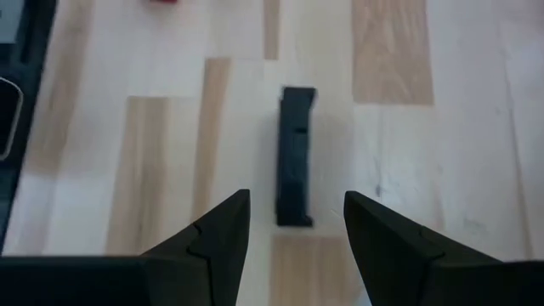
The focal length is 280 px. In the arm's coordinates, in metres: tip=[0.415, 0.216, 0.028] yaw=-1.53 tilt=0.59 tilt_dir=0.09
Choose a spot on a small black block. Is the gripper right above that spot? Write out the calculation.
Small black block: at (296, 145)
Spot straight below the gripper: (294, 205)
Error right in the image ≈ 0.000 m
Error up in the image ≈ 0.027 m
Image right, in the arm's axes = (cos(yaw), sin(yaw)) = (cos(-1.53), sin(-1.53)) = (0.041, -0.999)
Image up, in the arm's axes = (-sin(yaw), cos(yaw)) = (0.999, 0.041)
Move = error right * image right + error up * image up = 0.000 * (0.041, -0.999) + 0.027 * (0.999, 0.041) = (0.027, 0.001) m
Target = tip + move = (0.415, 0.216) + (0.027, 0.001) = (0.442, 0.217) m
Distance to move = sqrt(0.027^2 + 0.001^2) = 0.027 m
Lined up (within 0.02 m)? 0.027 >= 0.02, so no
